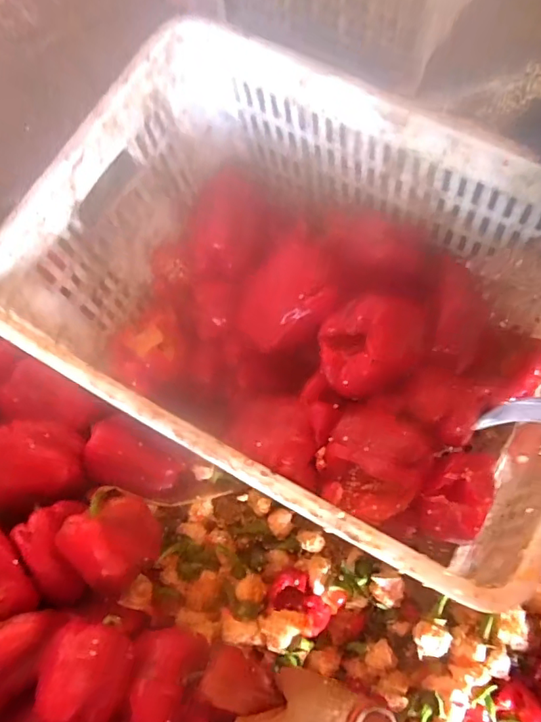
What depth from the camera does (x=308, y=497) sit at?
13.98 inches

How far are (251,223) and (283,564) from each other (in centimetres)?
43.4

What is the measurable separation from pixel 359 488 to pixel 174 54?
19.00 inches

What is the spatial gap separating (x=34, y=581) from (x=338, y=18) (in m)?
0.841

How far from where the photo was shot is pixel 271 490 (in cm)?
36.1

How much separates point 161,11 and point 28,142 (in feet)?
1.084

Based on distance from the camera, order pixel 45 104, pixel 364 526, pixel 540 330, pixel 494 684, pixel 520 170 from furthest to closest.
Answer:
pixel 45 104
pixel 540 330
pixel 494 684
pixel 520 170
pixel 364 526

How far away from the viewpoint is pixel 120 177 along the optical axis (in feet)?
1.908

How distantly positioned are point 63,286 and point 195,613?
15.59 inches

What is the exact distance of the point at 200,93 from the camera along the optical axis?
24.29 inches

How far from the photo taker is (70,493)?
0.639 meters

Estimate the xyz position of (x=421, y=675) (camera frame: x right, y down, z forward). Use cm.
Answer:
(17.2, 35.9, 51.9)

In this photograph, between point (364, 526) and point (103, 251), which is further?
point (103, 251)

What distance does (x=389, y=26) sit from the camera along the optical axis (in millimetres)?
750

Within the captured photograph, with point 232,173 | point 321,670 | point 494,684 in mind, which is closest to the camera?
point 494,684

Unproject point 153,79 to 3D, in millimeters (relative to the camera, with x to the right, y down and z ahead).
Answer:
(-109, -267, 557)

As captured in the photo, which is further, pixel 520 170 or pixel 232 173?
pixel 232 173

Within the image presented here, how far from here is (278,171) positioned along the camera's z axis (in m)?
0.676

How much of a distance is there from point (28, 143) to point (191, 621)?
0.731m

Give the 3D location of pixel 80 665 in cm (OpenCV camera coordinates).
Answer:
(-17.8, 28.8, 46.5)

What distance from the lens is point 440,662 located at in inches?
20.34

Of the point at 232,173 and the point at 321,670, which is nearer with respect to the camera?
the point at 321,670

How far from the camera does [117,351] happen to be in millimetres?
655
